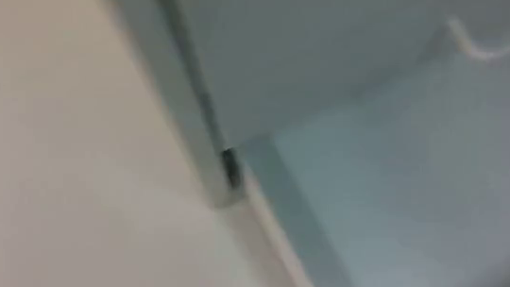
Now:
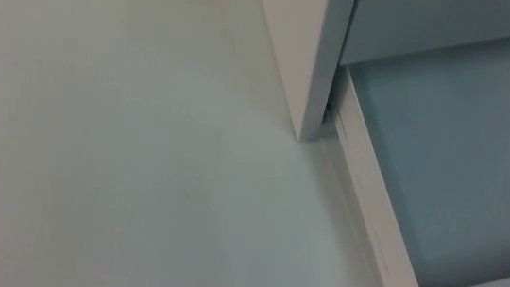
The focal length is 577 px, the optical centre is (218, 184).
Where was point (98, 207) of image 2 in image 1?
out of view
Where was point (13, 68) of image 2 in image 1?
out of view
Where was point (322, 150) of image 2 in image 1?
[242, 213]
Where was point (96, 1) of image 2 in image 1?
out of view
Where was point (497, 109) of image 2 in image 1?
[424, 121]
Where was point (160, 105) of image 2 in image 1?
[51, 202]
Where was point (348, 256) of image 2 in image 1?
out of view
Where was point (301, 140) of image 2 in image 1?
[217, 207]
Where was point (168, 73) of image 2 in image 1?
[53, 160]
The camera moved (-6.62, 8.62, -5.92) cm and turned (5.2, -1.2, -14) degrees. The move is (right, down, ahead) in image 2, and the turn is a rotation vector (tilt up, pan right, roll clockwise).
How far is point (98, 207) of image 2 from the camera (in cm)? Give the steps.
In image 1: out of view, so can't triangulate
Depth by eye ≈ 43.7 cm
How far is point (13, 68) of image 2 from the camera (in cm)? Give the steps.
In image 1: out of view, so can't triangulate
Depth by eye ≈ 49.1 cm
